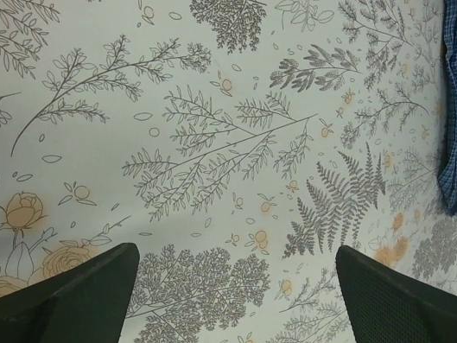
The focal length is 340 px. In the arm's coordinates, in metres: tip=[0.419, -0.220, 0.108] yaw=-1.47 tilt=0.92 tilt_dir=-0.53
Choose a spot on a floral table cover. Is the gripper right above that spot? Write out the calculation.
Floral table cover: pixel (238, 137)
Where the gripper would land: (153, 219)
Offset right in the picture ~ 0.065 m
Offset up in the picture ~ 0.053 m
Picture right, in the arm's axes = (cos(yaw), sin(yaw)) = (cos(-1.47), sin(-1.47)) = (0.101, -0.995)
Picture up, in the arm's axes = (-sin(yaw), cos(yaw)) = (0.995, 0.101)
Move = offset right * picture right + offset up * picture up = 0.065 * (0.101, -0.995) + 0.053 * (0.995, 0.101) = (0.059, -0.059) m
New position = tip + move = (0.419, -0.220) + (0.059, -0.059) = (0.478, -0.279) m
Distance to move = sqrt(0.059**2 + (-0.059)**2) = 0.083 m
Lined up (within 0.02 m)? 0.083 >= 0.02, so no
